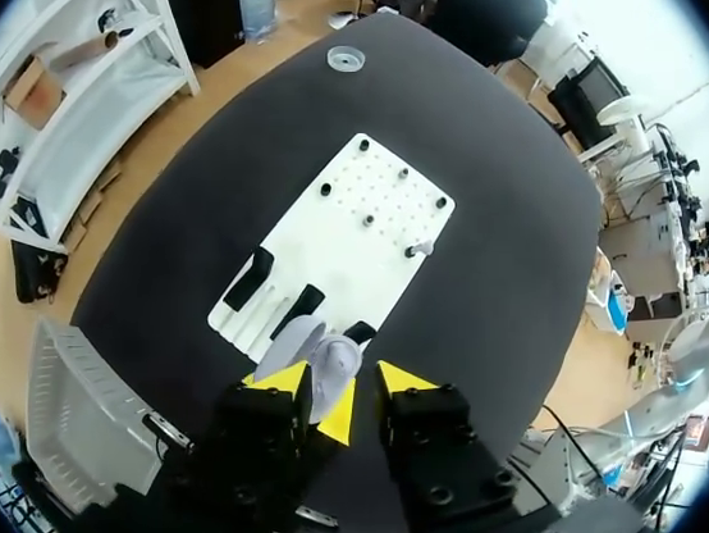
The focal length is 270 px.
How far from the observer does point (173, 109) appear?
39.98 inches

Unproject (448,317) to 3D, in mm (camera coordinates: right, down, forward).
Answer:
(115, 62, 314)

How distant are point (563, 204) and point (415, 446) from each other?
53.1 centimetres

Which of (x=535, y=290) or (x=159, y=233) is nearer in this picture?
(x=159, y=233)

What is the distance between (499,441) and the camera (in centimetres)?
30.3

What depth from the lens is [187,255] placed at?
27.2 centimetres

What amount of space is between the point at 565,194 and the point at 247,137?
0.558 metres

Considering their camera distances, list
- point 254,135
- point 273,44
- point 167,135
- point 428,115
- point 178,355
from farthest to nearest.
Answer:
point 273,44 > point 167,135 > point 428,115 > point 254,135 > point 178,355

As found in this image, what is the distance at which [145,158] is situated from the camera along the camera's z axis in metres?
0.962

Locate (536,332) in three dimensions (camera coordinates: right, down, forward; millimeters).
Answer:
(280, 101, 338)

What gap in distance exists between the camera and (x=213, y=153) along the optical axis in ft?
0.962

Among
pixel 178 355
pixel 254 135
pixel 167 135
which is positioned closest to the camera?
pixel 178 355

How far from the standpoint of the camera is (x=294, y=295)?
0.282m

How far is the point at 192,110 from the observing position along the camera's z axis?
1.034m

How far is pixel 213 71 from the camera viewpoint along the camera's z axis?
1082 mm

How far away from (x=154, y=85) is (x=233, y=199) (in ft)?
4.484

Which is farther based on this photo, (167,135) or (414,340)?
(167,135)

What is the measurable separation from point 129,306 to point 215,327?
0.432 feet

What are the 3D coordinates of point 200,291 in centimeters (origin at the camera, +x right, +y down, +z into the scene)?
(-17.4, 2.8, 27.0)

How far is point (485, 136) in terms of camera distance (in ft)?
1.223

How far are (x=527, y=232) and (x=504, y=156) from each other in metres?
0.131

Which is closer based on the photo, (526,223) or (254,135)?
(254,135)

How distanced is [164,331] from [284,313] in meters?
0.154
